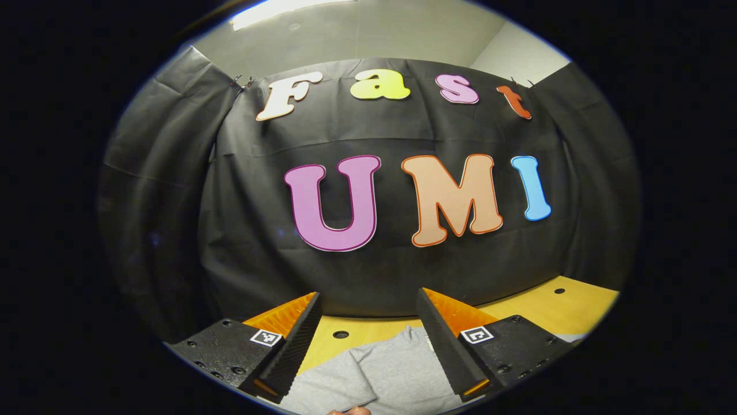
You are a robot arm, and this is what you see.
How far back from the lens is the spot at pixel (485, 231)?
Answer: Around 20.2 in
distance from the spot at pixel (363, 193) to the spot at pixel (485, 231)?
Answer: Around 16.6 in
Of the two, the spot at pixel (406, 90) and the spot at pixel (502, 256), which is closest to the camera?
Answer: The spot at pixel (502, 256)
